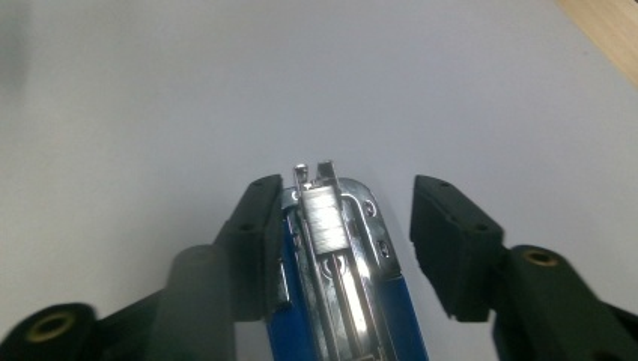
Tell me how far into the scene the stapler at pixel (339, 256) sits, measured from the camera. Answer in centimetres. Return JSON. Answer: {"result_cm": 11.9}
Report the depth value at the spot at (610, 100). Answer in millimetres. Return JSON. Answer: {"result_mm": 190}
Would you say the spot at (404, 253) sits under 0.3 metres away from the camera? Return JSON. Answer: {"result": true}
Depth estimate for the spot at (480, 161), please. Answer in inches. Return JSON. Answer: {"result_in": 6.6}
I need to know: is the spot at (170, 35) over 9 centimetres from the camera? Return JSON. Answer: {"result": true}
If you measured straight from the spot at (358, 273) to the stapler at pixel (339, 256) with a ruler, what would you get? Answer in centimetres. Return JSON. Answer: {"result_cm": 1.0}
